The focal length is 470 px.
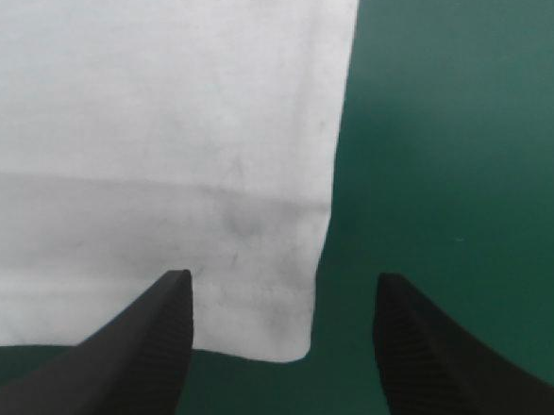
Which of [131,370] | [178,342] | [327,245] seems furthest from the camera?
[327,245]

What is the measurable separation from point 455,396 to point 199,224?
8.3 cm

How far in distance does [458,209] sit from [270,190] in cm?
5.9

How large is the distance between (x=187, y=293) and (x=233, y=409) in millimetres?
80

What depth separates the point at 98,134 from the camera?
4.73 inches

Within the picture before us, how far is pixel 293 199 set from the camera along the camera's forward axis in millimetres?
133

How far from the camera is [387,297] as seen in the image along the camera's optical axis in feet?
0.36

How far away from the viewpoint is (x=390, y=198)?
0.458 ft

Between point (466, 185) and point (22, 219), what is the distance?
0.418ft

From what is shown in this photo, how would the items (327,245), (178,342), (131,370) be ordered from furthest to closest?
(327,245) > (178,342) > (131,370)

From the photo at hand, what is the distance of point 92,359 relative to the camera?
80mm

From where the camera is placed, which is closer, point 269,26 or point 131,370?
point 131,370

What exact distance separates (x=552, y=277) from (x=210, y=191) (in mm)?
118

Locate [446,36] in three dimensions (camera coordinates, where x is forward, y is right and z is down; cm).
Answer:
(11.8, 4.4, -4.4)

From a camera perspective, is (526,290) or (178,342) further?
(526,290)

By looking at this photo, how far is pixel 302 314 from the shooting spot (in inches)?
6.12

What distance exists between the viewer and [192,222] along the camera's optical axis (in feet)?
0.44

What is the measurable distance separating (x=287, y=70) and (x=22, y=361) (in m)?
0.12

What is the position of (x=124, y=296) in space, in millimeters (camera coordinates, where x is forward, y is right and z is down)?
(144, -46, 27)

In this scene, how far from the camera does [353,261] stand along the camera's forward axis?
0.489ft

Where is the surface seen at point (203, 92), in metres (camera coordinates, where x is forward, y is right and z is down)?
(0.117, -0.019, -0.029)

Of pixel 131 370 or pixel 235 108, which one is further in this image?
pixel 235 108

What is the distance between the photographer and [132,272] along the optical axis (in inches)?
5.57
